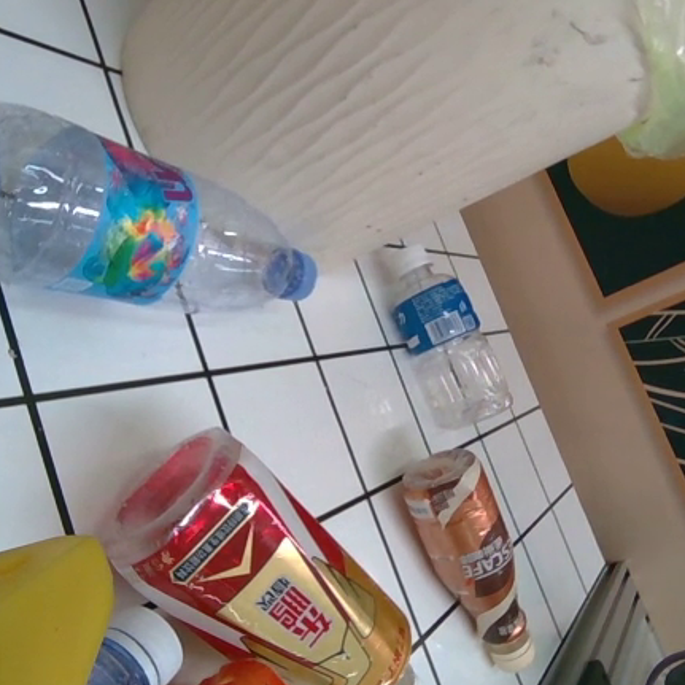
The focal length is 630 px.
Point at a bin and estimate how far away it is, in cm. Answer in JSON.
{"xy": [382, 99], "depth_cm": 31.4}
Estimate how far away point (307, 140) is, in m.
0.338
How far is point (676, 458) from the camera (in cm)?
76.4
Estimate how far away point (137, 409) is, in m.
0.305
